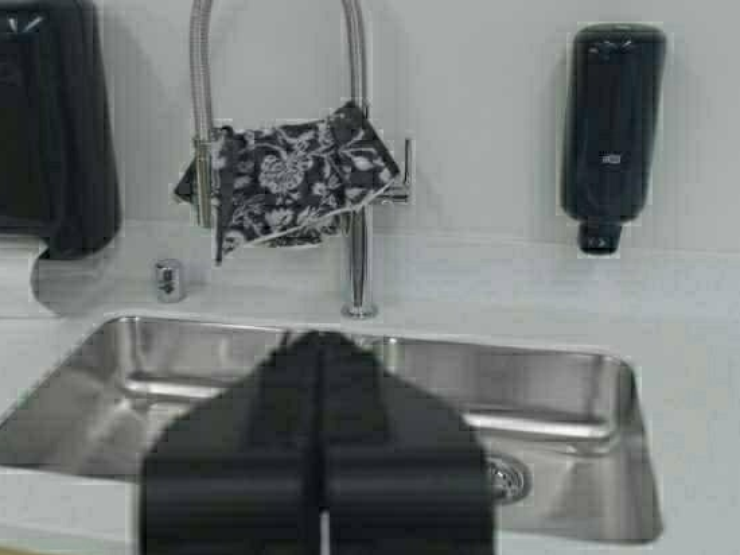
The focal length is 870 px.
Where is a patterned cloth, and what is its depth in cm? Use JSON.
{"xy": [287, 178], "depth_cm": 103.7}
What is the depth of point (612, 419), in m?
1.078
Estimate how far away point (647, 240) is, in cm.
111.7
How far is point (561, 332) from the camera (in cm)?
112.1
